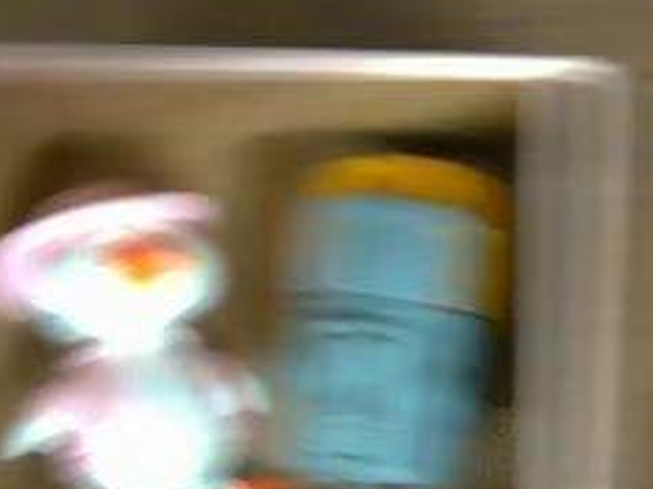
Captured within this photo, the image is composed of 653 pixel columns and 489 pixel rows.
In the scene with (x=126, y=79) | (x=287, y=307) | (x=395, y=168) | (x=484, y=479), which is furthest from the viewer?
(x=287, y=307)

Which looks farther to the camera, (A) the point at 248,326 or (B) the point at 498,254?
(A) the point at 248,326

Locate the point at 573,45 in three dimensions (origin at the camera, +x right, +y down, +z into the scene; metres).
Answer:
(0.086, -0.068, 0.309)

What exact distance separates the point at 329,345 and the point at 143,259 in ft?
0.233

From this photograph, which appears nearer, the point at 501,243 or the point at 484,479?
the point at 501,243

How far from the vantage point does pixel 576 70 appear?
8.07 inches

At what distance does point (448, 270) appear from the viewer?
0.783 feet

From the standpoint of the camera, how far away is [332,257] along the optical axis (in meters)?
0.249

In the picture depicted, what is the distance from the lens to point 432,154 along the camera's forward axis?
0.999ft

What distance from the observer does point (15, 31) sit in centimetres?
35.8

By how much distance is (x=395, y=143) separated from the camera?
315 millimetres

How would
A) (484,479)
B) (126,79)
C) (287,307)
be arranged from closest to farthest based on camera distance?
(126,79) → (484,479) → (287,307)

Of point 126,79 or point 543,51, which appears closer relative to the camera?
point 126,79

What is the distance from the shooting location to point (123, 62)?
23.5cm

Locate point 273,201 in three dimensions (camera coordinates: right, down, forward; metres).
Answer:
(-0.017, -0.015, 0.327)

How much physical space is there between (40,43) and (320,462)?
199 mm

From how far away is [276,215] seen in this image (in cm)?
32.7

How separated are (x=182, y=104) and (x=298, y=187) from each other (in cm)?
6.3

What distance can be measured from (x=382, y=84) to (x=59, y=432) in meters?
0.145

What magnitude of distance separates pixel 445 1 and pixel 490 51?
24 mm

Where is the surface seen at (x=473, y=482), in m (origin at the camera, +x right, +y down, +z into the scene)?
(0.050, 0.081, 0.300)

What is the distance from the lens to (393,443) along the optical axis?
240 millimetres

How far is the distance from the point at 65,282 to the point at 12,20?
12.2cm
